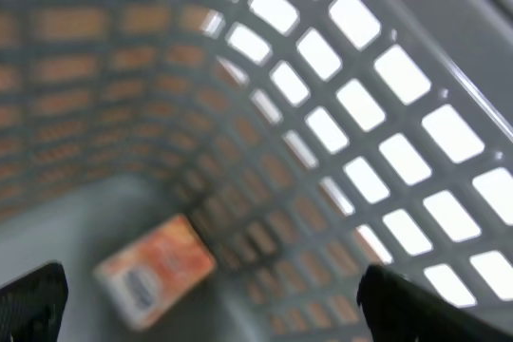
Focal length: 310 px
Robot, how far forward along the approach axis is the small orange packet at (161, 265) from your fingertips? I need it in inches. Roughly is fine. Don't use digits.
four inches
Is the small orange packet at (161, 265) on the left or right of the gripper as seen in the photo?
left
